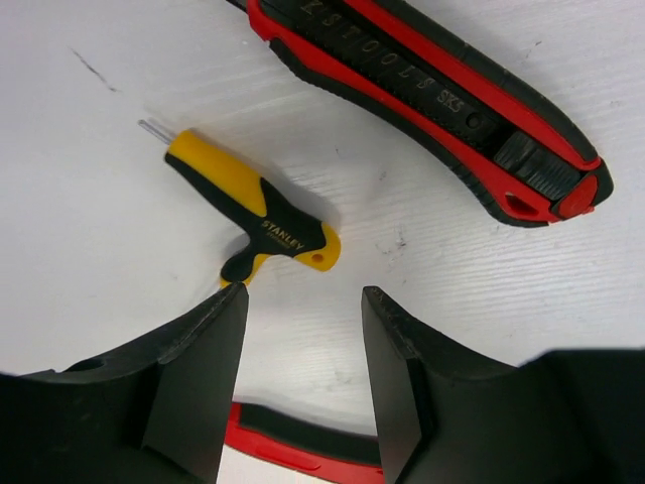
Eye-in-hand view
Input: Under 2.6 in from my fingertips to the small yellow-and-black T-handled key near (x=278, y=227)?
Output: yes
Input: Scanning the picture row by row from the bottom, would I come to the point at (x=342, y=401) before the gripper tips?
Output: yes
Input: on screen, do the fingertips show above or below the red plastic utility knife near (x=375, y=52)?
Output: below
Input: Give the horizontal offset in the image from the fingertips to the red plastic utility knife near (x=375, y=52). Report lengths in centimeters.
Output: 2.2 cm to the right
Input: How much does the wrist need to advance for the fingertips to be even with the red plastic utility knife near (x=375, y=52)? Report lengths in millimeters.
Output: about 37 mm
